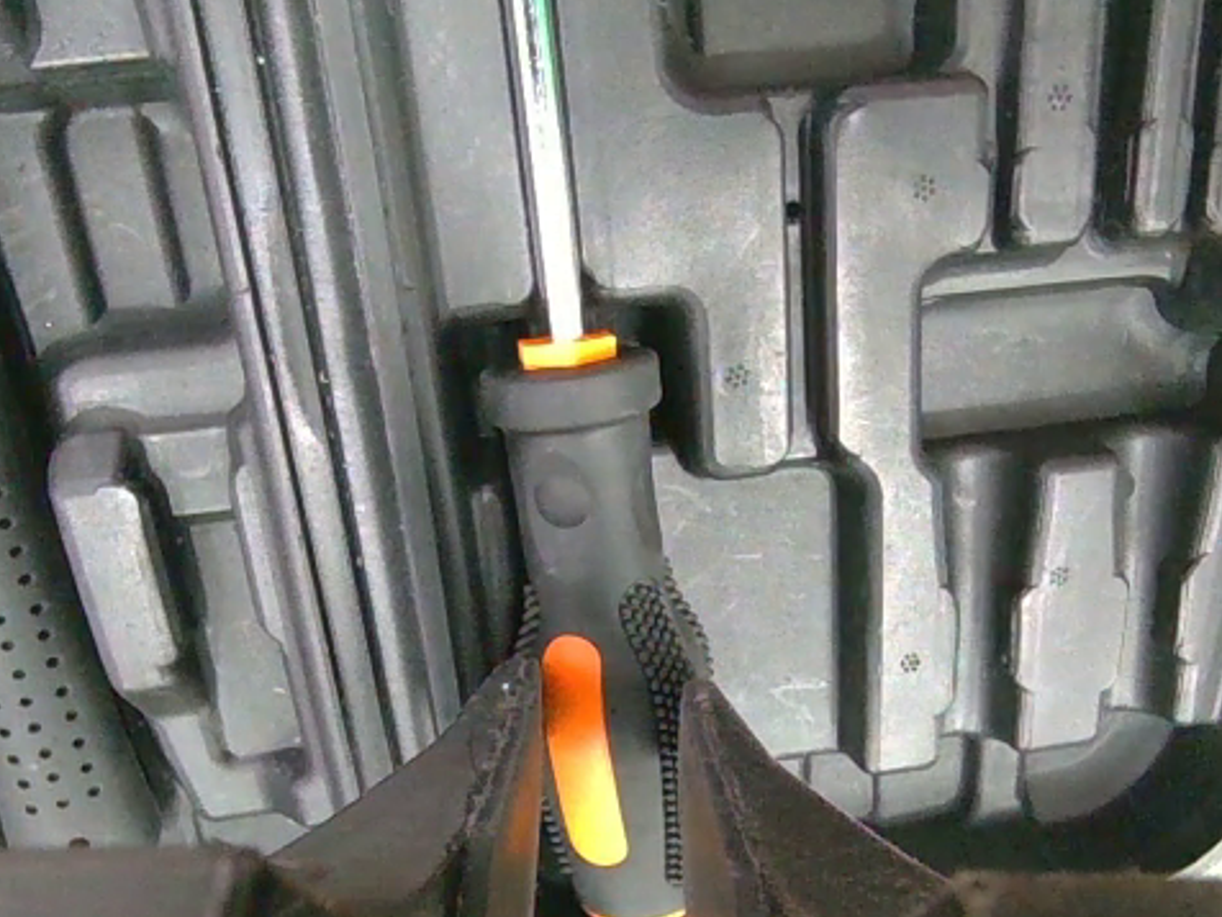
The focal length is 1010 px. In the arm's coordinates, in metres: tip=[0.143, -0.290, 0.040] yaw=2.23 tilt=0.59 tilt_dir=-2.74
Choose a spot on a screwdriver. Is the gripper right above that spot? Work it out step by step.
Screwdriver: at (619, 643)
Spot straight below the gripper: (611, 699)
Offset right in the image ≈ 0.000 m
Offset up in the image ≈ 0.009 m
Image right, in the arm's axes = (cos(yaw), sin(yaw)) = (cos(2.23), sin(2.23)) = (-0.612, 0.790)
Image up, in the arm's axes = (-sin(yaw), cos(yaw)) = (-0.790, -0.612)
Move = offset right × image right + offset up × image up = 0.000 × (-0.612, 0.790) + 0.009 × (-0.790, -0.612) = (-0.007, -0.006) m
Target = tip + move = (0.143, -0.290) + (-0.007, -0.006) = (0.136, -0.296) m
Length of the move = √((-0.007)² + (-0.006)²) = 0.009 m
Lined up (within 0.02 m)? 0.009 < 0.02, so yes
